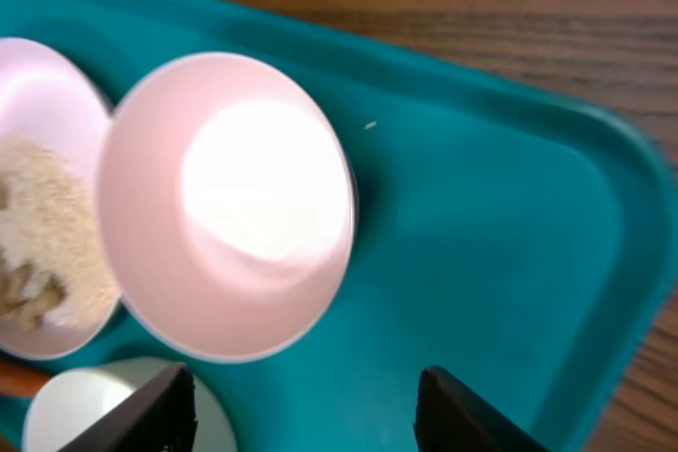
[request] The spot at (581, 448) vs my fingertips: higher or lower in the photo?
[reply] Lower
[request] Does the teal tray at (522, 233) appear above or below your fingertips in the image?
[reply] Above
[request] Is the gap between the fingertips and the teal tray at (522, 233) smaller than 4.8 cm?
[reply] Nope
